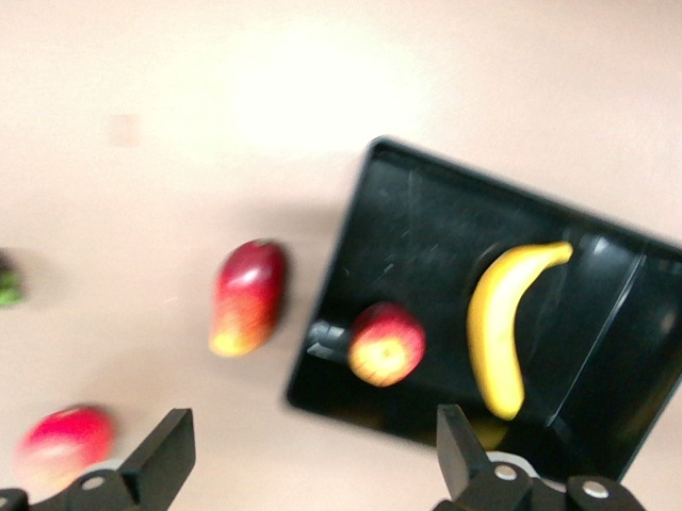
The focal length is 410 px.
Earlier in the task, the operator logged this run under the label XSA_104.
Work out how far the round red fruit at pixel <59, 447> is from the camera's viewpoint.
about 0.411 metres

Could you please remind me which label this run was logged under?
Label XSA_104

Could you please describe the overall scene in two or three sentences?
Several pieces of fruit, or lifelike models of them, are spread over a pale surface, with some of them resting in a black tray. The dark jaws of a gripper reach in from the bottom edge. The picture is slightly blurred, and a bright glare lights the upper part of the surface.

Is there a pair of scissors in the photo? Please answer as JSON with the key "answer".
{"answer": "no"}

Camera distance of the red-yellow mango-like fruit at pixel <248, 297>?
about 0.373 metres

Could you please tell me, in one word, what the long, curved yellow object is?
Banana

